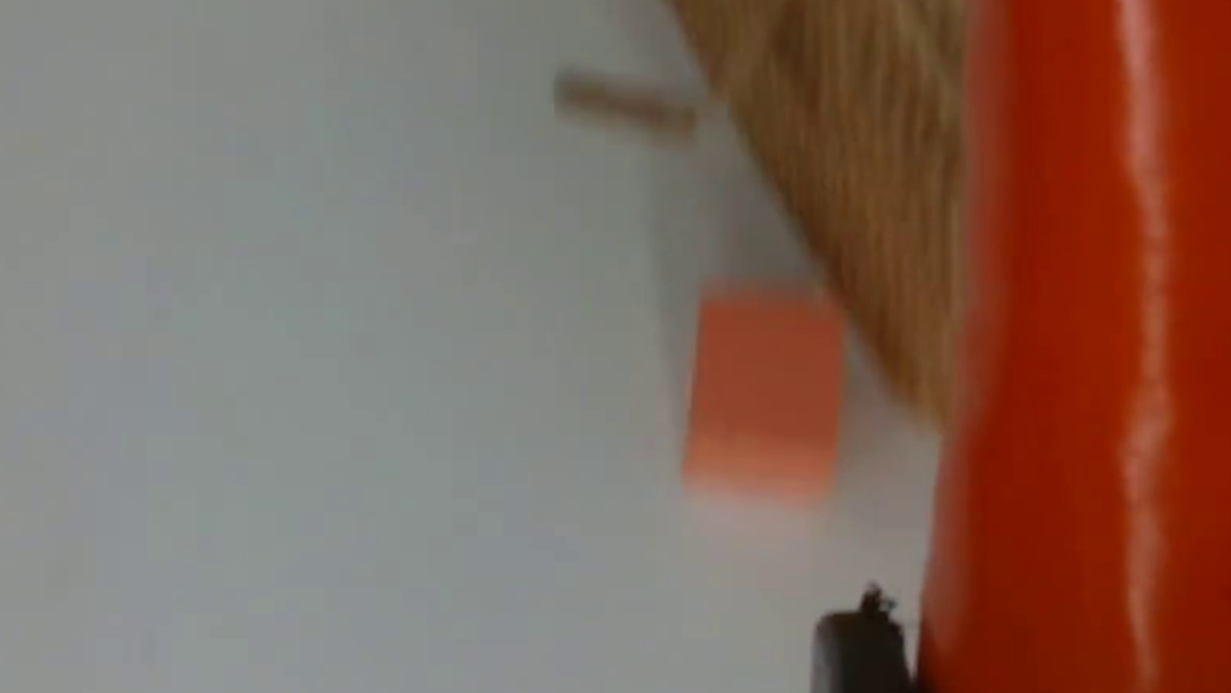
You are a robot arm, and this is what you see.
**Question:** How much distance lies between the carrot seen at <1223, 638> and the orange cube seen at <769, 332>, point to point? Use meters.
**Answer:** 0.258 meters

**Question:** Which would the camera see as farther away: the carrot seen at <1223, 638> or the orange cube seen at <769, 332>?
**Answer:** the orange cube

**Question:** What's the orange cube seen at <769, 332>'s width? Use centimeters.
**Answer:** 3.4 centimeters

